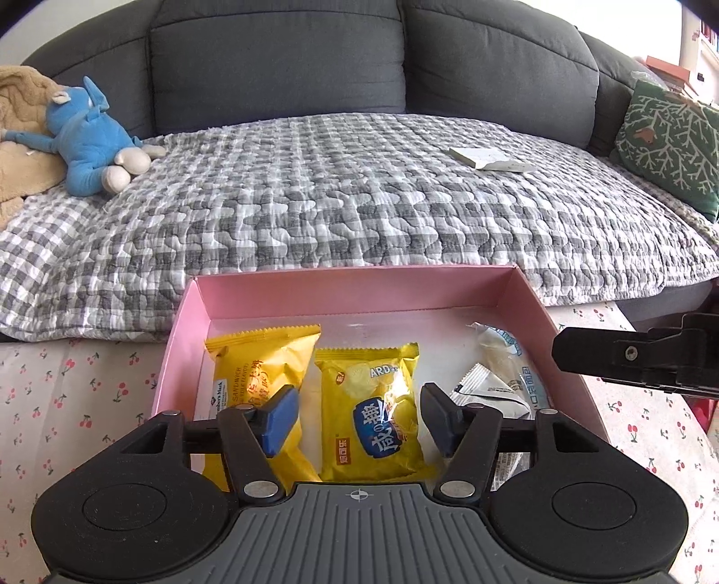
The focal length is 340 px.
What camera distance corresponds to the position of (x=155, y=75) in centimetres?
48.3

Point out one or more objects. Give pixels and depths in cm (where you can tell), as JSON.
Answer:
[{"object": "green patterned cushion", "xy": [670, 139]}, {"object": "grey-and-white checked quilt", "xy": [360, 198], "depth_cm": 28.8}, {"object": "dark grey sofa", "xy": [279, 59], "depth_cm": 51.8}, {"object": "blue stuffed toy", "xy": [86, 139]}, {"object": "shallow pink box", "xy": [351, 288], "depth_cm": 24.1}]

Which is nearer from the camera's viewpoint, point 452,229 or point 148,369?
point 148,369

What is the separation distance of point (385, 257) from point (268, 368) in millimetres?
140

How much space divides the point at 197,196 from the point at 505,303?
1.020 ft

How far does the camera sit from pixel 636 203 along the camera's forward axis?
0.391 metres

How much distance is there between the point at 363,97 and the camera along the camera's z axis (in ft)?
1.957

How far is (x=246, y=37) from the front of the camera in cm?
48.4

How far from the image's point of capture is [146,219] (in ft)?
0.894

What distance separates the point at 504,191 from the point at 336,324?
22.3 centimetres

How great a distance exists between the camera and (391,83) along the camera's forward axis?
0.609m

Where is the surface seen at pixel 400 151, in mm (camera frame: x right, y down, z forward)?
(52, -207, 399)

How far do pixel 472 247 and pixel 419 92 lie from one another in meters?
0.573

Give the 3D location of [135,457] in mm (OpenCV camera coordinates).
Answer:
(-53, 35, 61)

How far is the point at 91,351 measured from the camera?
8.97 inches

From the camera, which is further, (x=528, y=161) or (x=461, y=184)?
(x=528, y=161)

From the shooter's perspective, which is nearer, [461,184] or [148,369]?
[148,369]

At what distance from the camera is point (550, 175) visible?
0.378 metres
